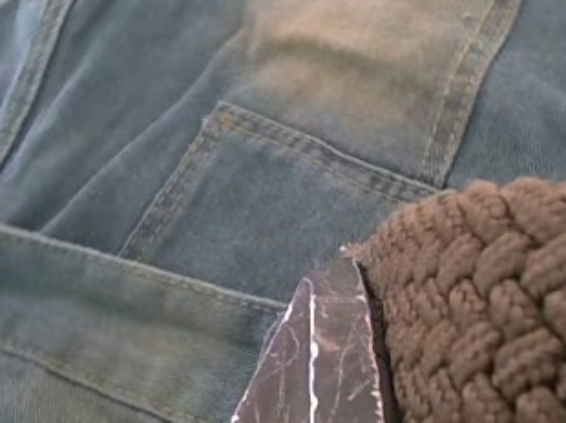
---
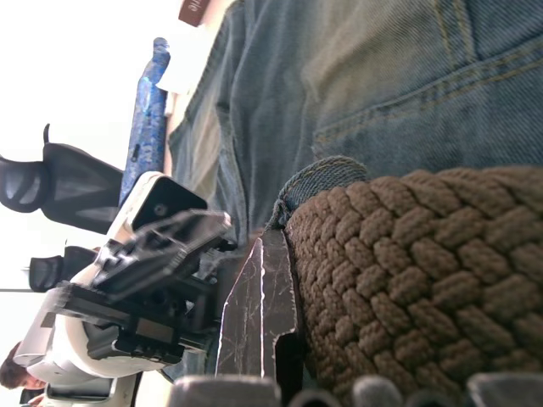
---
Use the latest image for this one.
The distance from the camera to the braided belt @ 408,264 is 63 mm.
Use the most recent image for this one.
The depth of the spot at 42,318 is 197 mm.
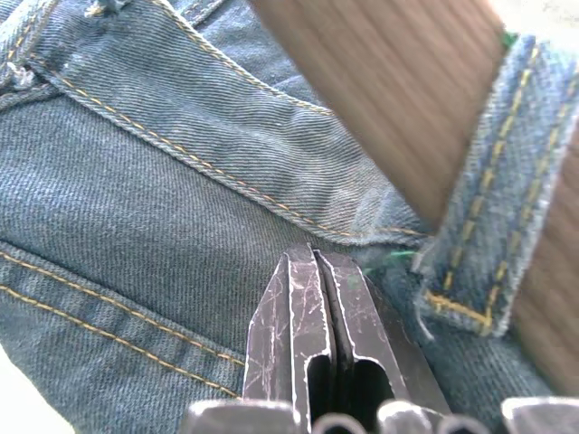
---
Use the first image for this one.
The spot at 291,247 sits 233 mm from the camera.
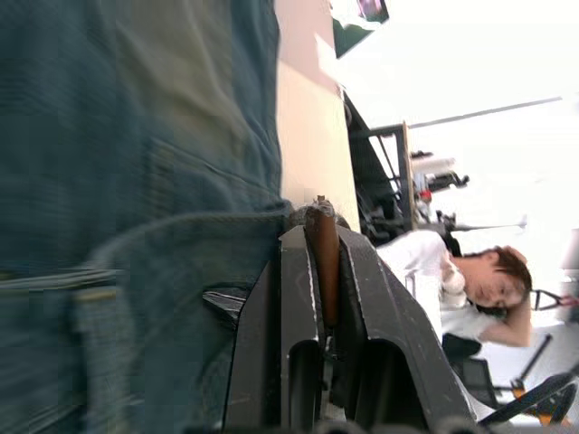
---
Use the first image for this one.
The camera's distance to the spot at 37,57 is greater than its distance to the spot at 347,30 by 56 mm.
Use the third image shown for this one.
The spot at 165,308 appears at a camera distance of 94 mm.
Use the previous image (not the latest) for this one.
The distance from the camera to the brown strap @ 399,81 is 68 mm.
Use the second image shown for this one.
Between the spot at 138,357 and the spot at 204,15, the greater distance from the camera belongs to the spot at 204,15.
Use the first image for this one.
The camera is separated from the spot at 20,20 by 346 mm.
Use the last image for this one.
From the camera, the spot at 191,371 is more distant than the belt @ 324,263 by 114 mm.
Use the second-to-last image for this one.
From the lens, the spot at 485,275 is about 64 mm away.
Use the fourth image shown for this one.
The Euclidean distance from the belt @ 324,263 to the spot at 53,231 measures 115 mm.
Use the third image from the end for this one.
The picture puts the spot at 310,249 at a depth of 73 mm.
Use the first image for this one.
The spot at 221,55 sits 288 mm from the camera.
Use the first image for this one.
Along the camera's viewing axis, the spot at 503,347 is 66 mm out.
